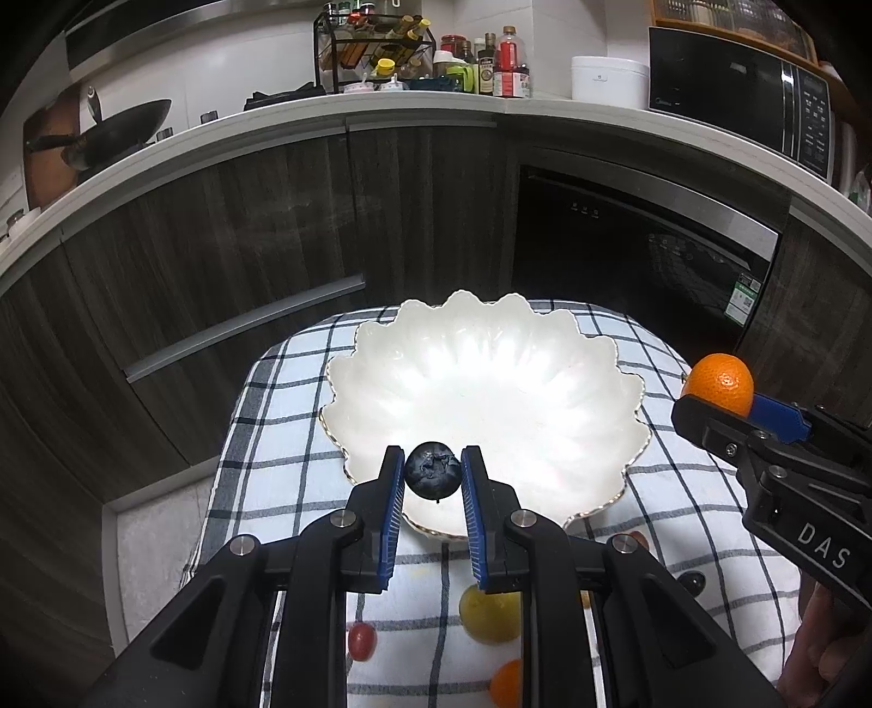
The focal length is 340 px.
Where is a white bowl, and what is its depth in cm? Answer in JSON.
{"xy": [599, 381], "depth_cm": 31.2}
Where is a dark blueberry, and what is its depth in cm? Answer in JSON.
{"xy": [433, 470], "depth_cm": 11.5}
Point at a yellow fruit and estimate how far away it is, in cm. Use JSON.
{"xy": [489, 612], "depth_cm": 16.1}
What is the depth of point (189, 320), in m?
0.53
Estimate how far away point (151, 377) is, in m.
0.53
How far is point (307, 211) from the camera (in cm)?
55.5
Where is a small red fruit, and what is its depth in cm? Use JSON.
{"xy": [361, 641], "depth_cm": 16.6}
